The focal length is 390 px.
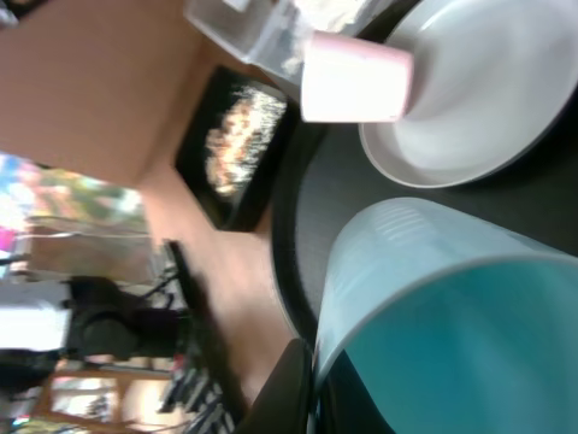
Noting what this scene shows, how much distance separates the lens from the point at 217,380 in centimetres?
45.6

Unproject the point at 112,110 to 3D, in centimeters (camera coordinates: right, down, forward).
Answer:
(-38.5, -23.4, 87.8)

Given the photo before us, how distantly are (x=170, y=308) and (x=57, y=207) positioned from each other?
271.6 centimetres

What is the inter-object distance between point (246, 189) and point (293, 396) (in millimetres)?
405

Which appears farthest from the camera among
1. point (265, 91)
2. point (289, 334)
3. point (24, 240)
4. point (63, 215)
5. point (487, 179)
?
point (63, 215)

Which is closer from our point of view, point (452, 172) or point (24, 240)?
point (452, 172)

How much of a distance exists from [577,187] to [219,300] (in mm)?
424

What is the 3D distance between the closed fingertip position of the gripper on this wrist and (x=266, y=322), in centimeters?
35.6

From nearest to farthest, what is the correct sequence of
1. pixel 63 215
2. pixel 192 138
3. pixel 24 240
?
1. pixel 192 138
2. pixel 24 240
3. pixel 63 215

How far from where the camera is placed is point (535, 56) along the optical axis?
0.268m

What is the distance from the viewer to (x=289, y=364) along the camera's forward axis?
0.078 metres

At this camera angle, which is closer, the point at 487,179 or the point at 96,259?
the point at 487,179

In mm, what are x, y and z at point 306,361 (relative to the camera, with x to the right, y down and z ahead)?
(4, 30, 80)

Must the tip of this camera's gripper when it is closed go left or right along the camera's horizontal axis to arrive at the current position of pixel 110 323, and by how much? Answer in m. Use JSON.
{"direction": "left", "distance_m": 0.204}

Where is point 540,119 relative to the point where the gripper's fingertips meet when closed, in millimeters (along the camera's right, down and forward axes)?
(164, -100, 158)

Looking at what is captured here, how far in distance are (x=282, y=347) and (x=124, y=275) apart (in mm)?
2427

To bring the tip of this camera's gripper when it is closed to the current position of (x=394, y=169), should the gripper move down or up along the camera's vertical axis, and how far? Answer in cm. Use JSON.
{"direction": "up", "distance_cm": 7.5}

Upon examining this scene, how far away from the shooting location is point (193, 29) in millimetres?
870

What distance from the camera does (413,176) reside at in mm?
317

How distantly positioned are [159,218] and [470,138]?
0.630m

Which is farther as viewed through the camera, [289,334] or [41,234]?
[41,234]

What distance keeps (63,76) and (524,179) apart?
0.864 metres

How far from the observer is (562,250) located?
227mm

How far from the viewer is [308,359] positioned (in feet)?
0.278

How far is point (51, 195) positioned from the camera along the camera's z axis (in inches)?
111.85

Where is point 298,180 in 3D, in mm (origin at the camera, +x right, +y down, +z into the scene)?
(11, -42, 452)

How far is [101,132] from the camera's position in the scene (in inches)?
35.02
